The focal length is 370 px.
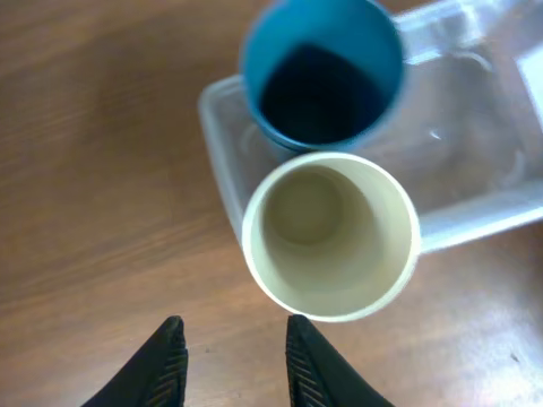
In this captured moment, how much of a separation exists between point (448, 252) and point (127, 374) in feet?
1.311

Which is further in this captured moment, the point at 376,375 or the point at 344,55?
the point at 376,375

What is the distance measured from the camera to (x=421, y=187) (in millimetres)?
404

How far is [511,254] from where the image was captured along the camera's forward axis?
401mm

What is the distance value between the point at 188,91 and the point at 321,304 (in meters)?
0.298

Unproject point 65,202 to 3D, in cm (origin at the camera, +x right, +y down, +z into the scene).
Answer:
(-24.2, -0.1, 41.0)

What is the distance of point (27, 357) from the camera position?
0.405 m

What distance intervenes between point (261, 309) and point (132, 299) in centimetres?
14.7

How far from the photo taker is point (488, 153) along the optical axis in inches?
15.89

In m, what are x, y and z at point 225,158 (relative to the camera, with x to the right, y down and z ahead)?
(-0.041, -0.040, 0.324)

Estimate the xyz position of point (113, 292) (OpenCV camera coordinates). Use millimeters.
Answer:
(-181, 102, 406)

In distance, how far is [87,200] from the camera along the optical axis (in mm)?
409

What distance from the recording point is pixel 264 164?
406mm

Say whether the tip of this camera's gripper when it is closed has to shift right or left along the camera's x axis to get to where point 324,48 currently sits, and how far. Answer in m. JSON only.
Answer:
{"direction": "right", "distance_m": 0.045}

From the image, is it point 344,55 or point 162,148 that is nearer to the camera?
point 344,55

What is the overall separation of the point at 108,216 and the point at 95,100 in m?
0.138

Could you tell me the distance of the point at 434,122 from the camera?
15.98 inches

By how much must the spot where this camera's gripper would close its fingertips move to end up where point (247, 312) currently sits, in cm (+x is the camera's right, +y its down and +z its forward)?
(-1.8, 8.6, 30.9)

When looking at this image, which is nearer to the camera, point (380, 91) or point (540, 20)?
point (380, 91)

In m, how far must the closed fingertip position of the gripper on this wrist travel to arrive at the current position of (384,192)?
0.157

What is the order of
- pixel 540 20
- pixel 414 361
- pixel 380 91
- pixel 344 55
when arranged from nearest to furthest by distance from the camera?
pixel 380 91
pixel 344 55
pixel 540 20
pixel 414 361

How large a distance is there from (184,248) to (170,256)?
0.063 feet

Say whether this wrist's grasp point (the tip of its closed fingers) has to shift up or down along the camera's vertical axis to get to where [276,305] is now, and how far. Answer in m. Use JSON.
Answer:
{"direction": "down", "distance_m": 0.078}

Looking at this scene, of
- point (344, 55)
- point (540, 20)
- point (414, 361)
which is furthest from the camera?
point (414, 361)

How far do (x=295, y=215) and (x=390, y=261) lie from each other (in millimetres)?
180

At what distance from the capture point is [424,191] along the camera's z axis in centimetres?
40.4

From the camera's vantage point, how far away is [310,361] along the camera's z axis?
0.069 meters
